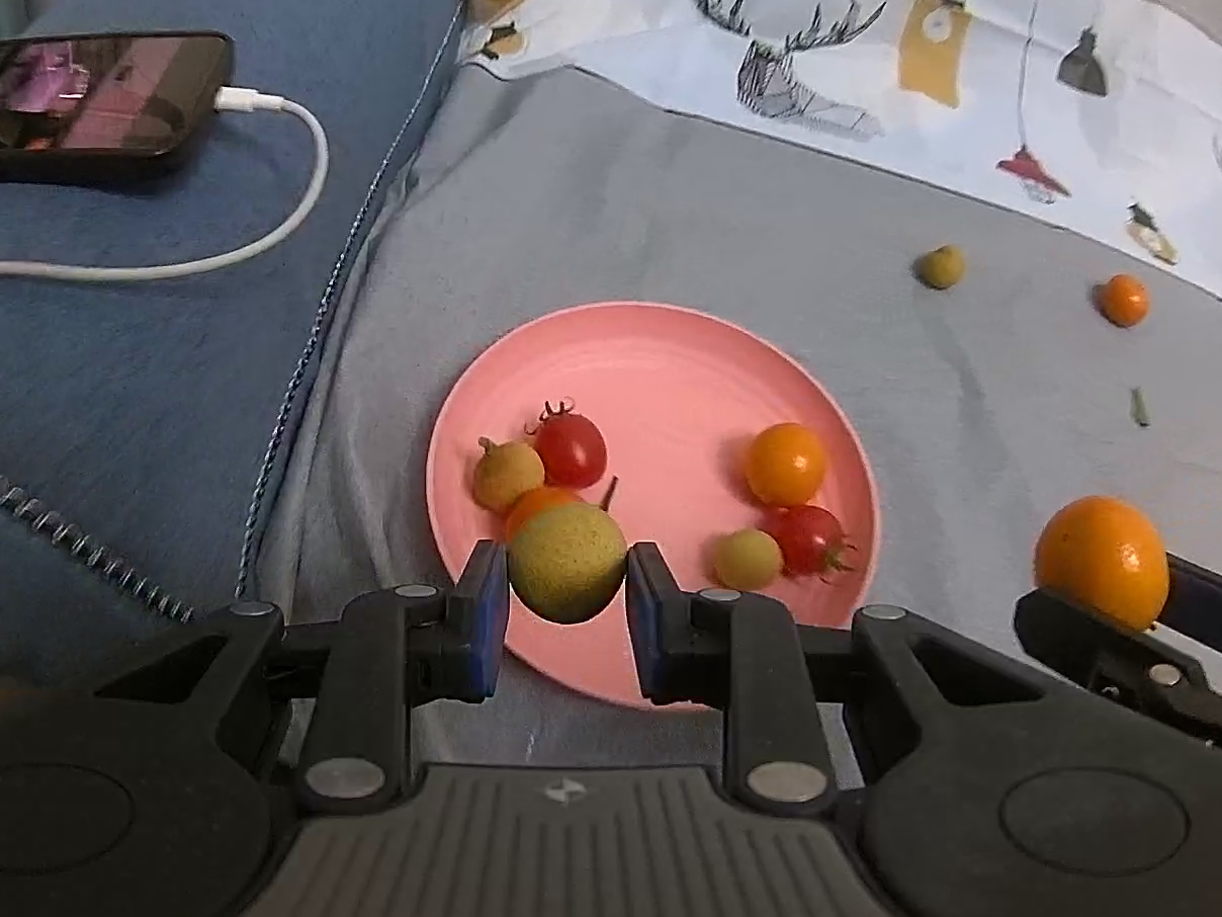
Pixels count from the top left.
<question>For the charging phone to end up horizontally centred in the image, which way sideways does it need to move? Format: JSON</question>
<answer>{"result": "right"}</answer>
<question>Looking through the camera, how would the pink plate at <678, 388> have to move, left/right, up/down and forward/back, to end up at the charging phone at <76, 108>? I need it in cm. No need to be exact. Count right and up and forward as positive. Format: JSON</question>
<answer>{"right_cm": -22, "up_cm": 10, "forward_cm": -16}</answer>
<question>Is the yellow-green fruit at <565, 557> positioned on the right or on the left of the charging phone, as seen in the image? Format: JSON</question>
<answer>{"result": "right"}</answer>
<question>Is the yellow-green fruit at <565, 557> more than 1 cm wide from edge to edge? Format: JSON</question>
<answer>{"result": true}</answer>
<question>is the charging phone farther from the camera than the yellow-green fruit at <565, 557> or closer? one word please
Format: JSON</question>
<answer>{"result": "farther"}</answer>
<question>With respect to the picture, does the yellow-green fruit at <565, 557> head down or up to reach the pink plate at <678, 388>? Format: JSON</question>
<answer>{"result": "up"}</answer>
